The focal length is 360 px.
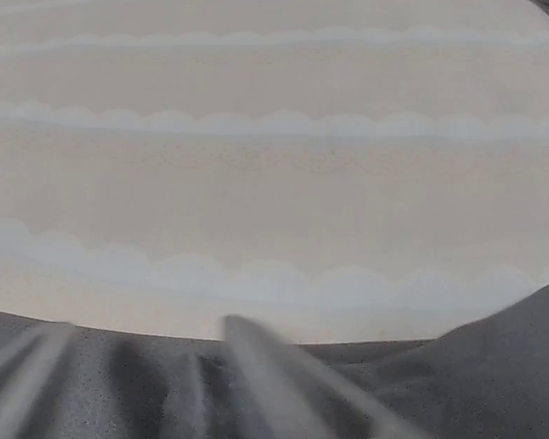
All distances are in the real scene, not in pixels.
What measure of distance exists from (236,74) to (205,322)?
13.2cm

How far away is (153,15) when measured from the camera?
0.229 metres

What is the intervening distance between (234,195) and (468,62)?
157 mm

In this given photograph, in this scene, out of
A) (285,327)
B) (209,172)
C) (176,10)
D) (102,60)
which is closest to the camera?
(285,327)

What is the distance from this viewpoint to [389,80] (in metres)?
0.189

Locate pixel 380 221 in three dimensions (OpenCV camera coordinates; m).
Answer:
(0.041, 0.001, 0.147)

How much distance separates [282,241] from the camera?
0.464ft

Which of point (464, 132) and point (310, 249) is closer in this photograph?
point (310, 249)

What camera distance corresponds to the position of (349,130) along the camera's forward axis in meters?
0.170

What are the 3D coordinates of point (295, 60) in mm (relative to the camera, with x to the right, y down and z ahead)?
(15, -87, 197)

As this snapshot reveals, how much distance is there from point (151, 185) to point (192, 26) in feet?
0.436

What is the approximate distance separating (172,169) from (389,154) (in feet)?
0.313

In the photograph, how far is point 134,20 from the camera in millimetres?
226

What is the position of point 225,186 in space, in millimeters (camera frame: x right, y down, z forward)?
(-20, -13, 153)

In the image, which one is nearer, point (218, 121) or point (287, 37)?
point (218, 121)

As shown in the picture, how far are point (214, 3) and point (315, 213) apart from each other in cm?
18.5

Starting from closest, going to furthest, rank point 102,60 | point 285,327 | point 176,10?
point 285,327 < point 102,60 < point 176,10

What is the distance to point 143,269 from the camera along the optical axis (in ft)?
0.433

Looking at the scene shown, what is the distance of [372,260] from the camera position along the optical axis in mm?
139

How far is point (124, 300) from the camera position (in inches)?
4.92

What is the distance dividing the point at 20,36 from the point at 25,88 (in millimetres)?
89

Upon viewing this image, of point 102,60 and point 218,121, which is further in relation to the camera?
point 102,60

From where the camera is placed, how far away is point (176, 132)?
0.168 metres
